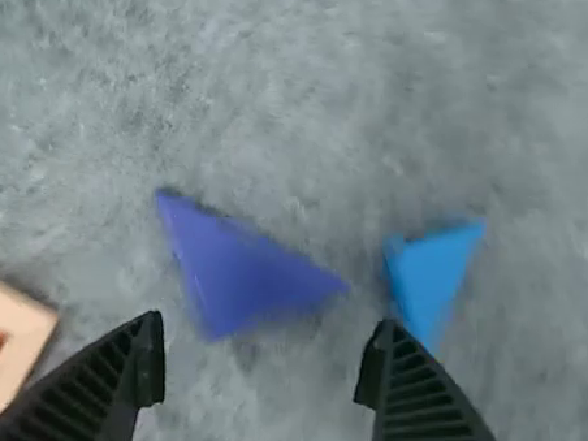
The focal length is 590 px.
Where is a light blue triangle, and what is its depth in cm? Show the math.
Location: (429, 269)
Edge pixels: (385, 257), (460, 287)
Span in the image = sqrt((460 - 385)^2 + (287 - 257)^2) = 81 px
Physical span: about 2.5 cm
Depth = focal length * physical span / span in the image = 590 * 2.5 / 81 = 18.2 cm
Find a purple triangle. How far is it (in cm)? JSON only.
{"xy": [241, 269], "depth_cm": 17.8}
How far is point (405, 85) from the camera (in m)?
0.195
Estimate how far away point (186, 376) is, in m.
0.184
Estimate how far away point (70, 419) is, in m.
0.096
